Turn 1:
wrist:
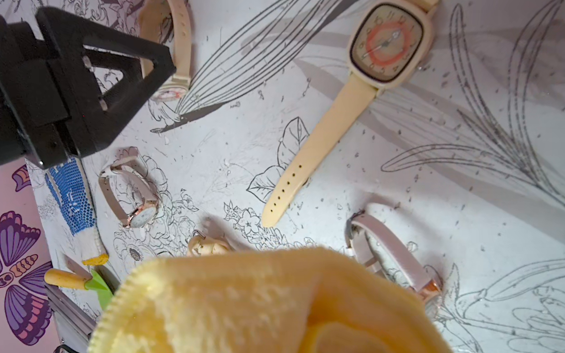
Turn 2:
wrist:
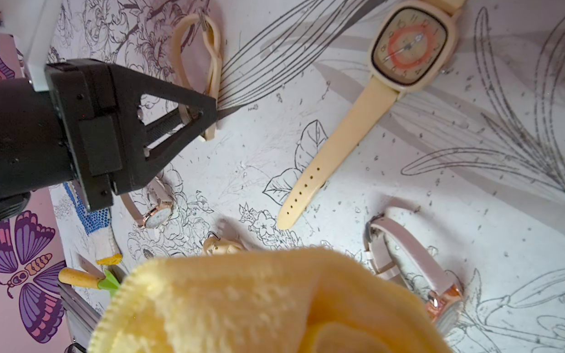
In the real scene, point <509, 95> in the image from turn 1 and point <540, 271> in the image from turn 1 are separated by 73 mm, point to point.
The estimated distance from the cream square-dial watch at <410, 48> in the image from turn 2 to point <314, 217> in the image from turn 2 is 104 mm.
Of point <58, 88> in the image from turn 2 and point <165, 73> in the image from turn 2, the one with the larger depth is point <165, 73> in the image from turn 2.
